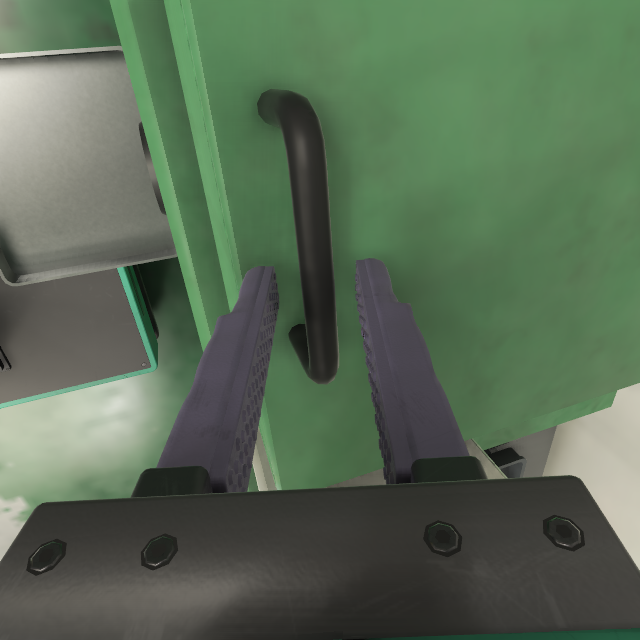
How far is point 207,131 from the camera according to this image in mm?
155

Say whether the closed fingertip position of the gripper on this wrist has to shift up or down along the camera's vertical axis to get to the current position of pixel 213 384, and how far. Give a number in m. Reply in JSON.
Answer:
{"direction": "down", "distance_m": 0.031}

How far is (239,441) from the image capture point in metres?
0.088

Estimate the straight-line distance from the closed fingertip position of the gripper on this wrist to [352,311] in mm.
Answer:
48

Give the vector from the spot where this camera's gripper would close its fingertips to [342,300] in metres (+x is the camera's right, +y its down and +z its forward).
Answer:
(0.012, 0.006, 0.038)

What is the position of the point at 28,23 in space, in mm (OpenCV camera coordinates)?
(-554, -563, 804)

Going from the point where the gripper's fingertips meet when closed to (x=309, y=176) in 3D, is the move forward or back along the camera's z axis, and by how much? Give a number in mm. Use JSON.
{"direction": "back", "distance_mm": 41}

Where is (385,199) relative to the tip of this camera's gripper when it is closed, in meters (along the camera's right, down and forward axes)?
(0.030, -0.038, 0.020)

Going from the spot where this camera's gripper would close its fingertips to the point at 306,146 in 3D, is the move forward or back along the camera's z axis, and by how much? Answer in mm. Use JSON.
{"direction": "back", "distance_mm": 44}

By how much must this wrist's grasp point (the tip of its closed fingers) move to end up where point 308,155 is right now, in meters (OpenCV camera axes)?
(-0.002, -0.033, -0.044)

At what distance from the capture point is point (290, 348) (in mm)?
210

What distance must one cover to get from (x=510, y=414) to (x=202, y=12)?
0.936ft

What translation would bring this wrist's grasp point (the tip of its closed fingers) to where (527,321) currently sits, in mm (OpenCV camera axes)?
(126, 16, 87)

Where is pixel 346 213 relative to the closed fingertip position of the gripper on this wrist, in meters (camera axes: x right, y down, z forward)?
(0.013, -0.032, 0.018)

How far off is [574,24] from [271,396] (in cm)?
21.4

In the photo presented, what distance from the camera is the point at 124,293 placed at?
86.0cm

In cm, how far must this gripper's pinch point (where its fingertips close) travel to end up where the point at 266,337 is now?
4.5

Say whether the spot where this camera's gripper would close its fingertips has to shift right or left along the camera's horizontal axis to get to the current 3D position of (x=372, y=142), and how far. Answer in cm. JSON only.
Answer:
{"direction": "right", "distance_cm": 2.3}

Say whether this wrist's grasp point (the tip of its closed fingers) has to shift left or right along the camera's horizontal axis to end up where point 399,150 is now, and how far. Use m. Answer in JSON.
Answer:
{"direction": "right", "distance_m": 0.035}

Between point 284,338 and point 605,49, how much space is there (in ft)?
0.635
